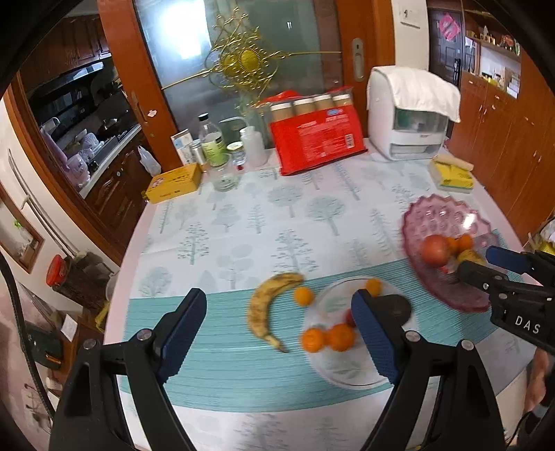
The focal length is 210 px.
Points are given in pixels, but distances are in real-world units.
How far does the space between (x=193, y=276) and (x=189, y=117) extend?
0.543 m

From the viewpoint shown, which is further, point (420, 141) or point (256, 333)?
point (420, 141)

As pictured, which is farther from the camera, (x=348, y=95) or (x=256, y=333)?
(x=348, y=95)

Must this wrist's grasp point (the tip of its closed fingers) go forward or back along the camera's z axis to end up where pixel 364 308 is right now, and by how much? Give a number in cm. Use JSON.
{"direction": "back", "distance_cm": 3.5}

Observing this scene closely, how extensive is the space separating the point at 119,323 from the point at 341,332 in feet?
1.583

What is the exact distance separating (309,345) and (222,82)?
73.3 centimetres

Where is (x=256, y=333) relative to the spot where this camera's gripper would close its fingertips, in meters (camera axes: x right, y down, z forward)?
(-0.032, 0.124, 0.187)

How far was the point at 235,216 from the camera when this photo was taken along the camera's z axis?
1.709 feet

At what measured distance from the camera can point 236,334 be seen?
0.341 metres

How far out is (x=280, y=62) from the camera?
0.505m

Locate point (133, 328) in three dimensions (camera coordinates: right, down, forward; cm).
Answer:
(-31.6, 20.7, 36.3)

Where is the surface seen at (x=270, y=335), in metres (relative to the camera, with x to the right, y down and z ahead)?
(-0.009, 0.164, 0.320)

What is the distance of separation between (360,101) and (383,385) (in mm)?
780

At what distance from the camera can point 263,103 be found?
0.483 m

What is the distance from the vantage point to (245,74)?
0.521 m

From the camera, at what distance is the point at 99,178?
3.400ft

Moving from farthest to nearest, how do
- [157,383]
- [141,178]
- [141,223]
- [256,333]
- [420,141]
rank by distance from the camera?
[141,178] > [141,223] > [420,141] > [256,333] > [157,383]

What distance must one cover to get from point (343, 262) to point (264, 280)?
156 millimetres

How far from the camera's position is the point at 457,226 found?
14.16 inches

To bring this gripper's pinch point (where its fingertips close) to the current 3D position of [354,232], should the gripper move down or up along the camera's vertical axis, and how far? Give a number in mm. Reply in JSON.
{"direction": "up", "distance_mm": 39}

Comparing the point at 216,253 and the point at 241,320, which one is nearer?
the point at 241,320

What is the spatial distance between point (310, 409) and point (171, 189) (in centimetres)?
67.0

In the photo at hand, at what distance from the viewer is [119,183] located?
1251mm

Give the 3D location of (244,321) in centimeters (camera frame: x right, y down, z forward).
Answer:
(-5.7, 15.4, 35.3)

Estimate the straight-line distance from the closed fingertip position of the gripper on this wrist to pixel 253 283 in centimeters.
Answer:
27.9

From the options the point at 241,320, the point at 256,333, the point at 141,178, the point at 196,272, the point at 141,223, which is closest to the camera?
the point at 256,333

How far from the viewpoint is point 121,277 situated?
457 mm
